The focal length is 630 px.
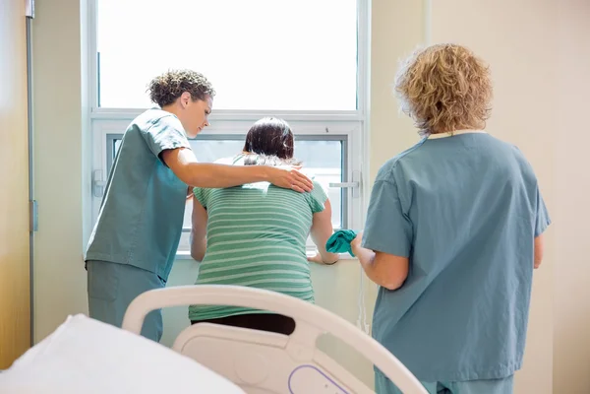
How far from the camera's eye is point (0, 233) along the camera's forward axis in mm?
1790

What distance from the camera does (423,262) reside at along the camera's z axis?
4.13 ft

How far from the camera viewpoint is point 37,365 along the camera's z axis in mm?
686

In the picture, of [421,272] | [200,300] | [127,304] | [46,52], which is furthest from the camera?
[46,52]

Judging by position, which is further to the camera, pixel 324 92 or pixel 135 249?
pixel 324 92

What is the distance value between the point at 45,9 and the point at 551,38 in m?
1.69

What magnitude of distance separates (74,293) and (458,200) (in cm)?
140

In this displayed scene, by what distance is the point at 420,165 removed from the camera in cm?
128

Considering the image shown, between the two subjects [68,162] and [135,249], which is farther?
[68,162]

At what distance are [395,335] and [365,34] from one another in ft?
4.36

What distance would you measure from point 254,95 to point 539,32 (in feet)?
3.33

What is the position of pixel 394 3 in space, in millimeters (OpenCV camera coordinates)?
(344, -666, 2160)

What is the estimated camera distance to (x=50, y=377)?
2.17 ft

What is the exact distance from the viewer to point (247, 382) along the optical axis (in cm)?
100

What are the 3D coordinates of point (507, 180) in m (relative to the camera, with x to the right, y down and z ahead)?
(0.43, -0.03, 1.26)

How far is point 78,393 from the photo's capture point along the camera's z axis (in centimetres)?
66

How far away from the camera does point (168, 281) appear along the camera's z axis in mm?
2139

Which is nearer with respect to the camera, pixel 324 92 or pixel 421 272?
pixel 421 272

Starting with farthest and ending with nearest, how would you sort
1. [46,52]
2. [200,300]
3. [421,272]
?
[46,52] → [421,272] → [200,300]

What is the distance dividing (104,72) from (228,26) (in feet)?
1.59

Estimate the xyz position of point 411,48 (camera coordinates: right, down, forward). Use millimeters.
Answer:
(401, -509, 2156)

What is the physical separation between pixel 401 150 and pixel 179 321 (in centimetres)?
97

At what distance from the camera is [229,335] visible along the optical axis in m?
1.02
